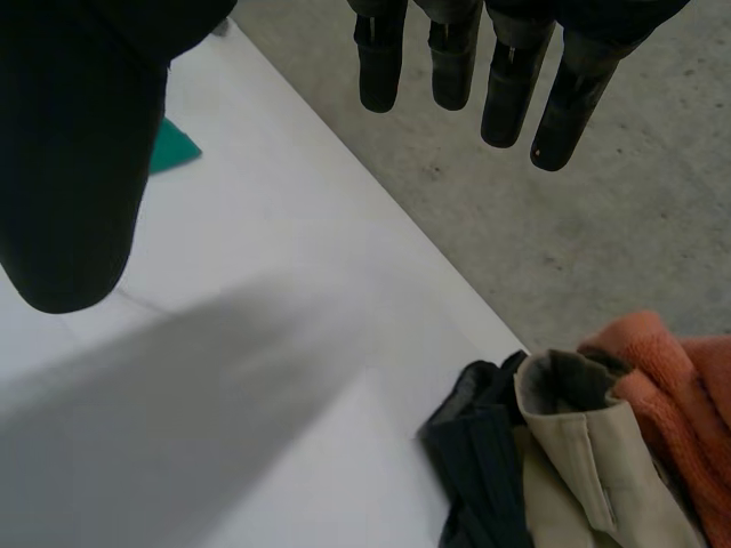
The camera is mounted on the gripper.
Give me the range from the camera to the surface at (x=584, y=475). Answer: Approximately 0.223 metres
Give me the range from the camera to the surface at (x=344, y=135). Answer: Approximately 0.697 metres
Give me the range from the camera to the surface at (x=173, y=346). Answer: Approximately 0.215 metres
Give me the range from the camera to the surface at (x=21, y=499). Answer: Approximately 0.138 metres
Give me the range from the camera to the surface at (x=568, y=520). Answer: Approximately 0.231 metres
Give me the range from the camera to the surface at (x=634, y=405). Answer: Approximately 0.238 metres
